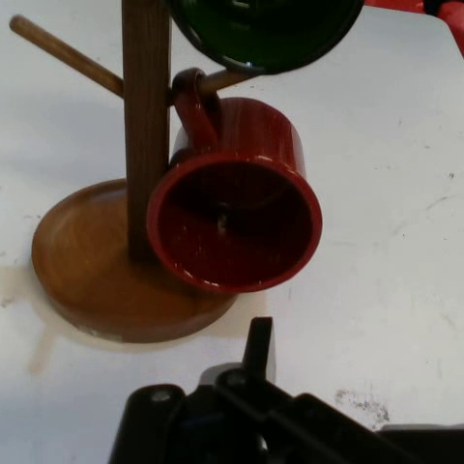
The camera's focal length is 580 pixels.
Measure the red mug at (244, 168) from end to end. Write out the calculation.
Physical size ~ 12.2 cm
Edge pixels: (220, 292), (258, 101)
Apparent size = sqrt((258 - 220)**2 + (292 - 101)**2) = 195 px
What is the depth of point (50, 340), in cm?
36.1
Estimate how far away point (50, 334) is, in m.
0.36
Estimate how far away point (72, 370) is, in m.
0.35
